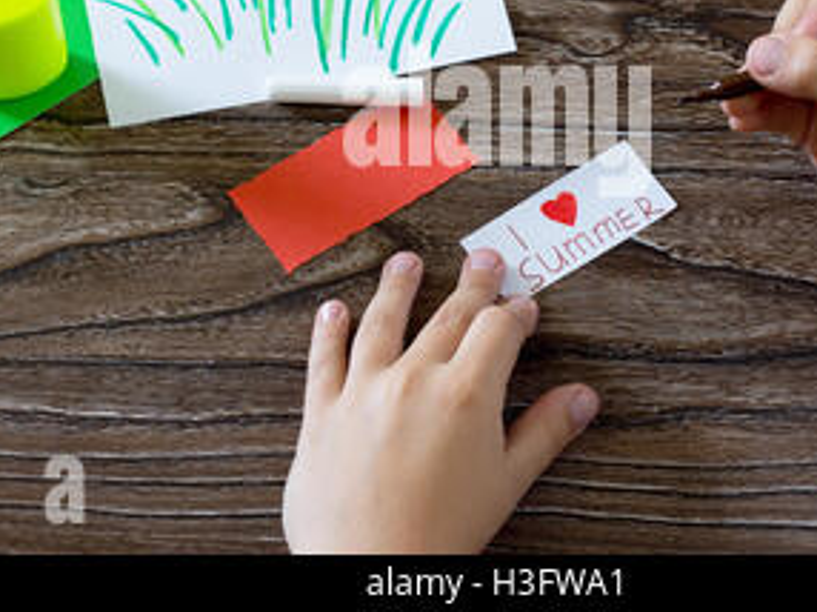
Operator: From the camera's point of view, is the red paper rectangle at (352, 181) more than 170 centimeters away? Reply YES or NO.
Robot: NO
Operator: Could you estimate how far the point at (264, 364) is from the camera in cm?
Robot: 71
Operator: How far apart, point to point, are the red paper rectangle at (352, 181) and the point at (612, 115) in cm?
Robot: 10
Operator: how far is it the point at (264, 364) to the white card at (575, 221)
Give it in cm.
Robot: 12
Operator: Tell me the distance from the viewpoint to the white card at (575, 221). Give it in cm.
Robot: 74
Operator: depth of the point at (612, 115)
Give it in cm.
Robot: 76
